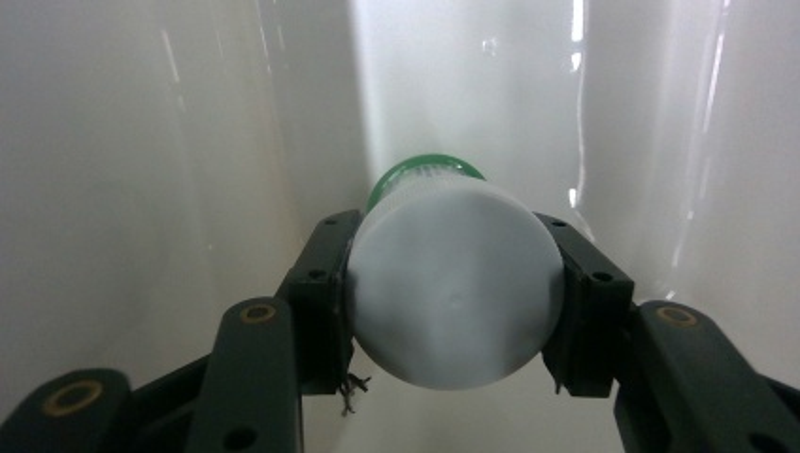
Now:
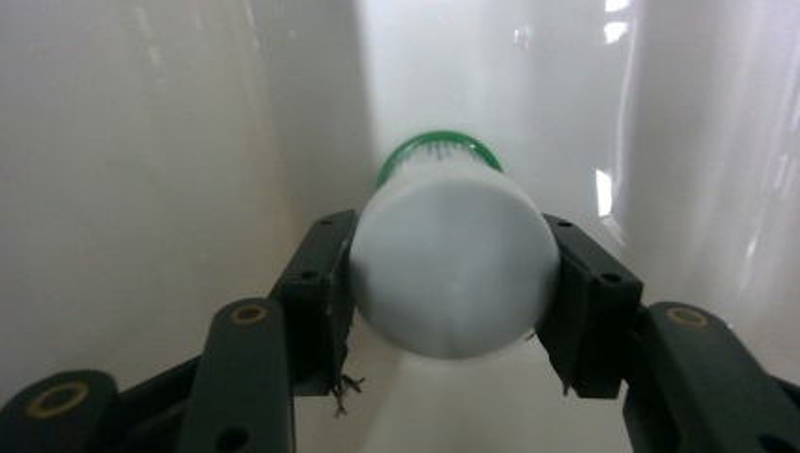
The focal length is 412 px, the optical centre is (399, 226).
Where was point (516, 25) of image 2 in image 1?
[483, 37]
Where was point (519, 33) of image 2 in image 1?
[486, 43]
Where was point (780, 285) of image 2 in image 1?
[712, 261]
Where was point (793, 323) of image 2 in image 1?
[725, 295]
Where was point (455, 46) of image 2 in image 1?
[433, 52]
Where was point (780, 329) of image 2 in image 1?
[715, 301]
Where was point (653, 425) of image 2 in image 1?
on the gripper
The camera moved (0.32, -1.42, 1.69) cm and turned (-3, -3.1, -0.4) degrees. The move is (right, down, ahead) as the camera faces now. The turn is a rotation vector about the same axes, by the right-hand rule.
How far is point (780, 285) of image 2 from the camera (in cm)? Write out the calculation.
Match in image 1: (712, 261)
Lens distortion: small
Corrected for the turn = (712, 261) rotated by (3, 3.1, 0.4) degrees = (747, 243)
Shift in y = 243 - 285 = -42 px
Pixels from centre = 243 - 226 = 17 px
Depth = (focal length * move down - pixels from centre * move ahead) / shift = (412 * (-1.42) - 17 * 1.69) / (-42) = (-585.04 - 28.73) / (-42) = -613.77 / (-42) = 14.6 cm
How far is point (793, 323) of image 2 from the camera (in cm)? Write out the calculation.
Match in image 1: (725, 295)
Lens distortion: small
Corrected for the turn = (725, 295) rotated by (3, 3.1, 0.4) degrees = (760, 278)
Shift in y = 278 - 323 = -45 px
Pixels from centre = 278 - 226 = 52 px
Depth = (focal length * move down - pixels from centre * move ahead) / shift = (412 * (-1.42) - 52 * 1.69) / (-45) = (-585.04 - 87.88) / (-45) = -672.92 / (-45) = 15.0 cm
